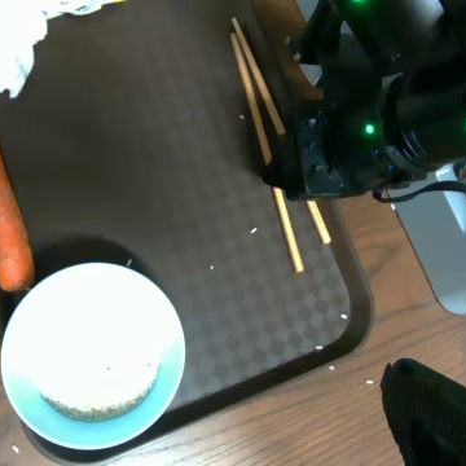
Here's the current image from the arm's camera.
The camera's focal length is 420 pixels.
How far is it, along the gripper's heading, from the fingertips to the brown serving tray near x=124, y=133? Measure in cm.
About 29.8 centimeters.
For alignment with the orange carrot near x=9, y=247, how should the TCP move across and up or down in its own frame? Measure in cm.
The in-plane displacement from the gripper axis to the orange carrot near x=9, y=247 amounts to 12.7 centimeters to the left and 7.0 centimeters down.
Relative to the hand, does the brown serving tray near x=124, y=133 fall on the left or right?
Left, judging by the image.
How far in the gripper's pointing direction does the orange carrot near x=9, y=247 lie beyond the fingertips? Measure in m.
0.195 meters.
